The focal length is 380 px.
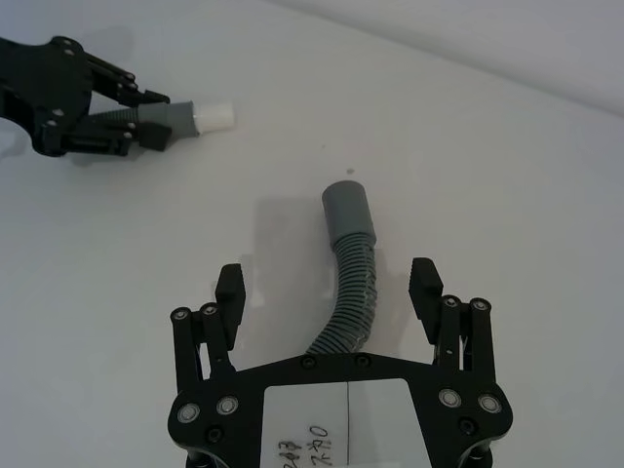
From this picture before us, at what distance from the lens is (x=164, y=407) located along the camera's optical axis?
18.9 cm

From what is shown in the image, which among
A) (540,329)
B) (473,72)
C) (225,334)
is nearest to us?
(225,334)

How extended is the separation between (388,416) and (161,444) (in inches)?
5.16

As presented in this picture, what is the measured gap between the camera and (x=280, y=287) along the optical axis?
0.740 feet

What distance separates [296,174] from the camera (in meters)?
0.270

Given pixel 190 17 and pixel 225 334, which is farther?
pixel 190 17

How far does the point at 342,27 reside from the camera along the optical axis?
351 millimetres

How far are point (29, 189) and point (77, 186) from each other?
3.2cm

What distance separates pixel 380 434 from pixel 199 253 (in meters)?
0.172

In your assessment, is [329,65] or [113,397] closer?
[113,397]

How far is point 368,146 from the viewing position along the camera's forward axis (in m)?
0.279

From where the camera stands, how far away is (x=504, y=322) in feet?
0.694

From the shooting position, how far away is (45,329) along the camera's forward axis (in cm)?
21.3

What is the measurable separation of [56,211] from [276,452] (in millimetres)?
239

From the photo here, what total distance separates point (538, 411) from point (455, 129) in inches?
7.67

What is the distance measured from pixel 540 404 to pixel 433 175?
0.151 m

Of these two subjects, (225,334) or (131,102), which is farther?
(131,102)

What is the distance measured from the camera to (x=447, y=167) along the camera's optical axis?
0.889ft

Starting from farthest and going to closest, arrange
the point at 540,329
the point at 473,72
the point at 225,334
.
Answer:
the point at 473,72 → the point at 540,329 → the point at 225,334

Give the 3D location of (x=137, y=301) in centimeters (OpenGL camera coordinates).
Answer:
(-10.2, -4.0, -22.2)

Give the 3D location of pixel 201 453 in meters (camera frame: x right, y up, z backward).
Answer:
(-0.029, -0.057, -0.098)

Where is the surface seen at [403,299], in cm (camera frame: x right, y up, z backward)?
(5.1, -3.8, -21.9)

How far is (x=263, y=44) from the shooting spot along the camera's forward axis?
0.341m
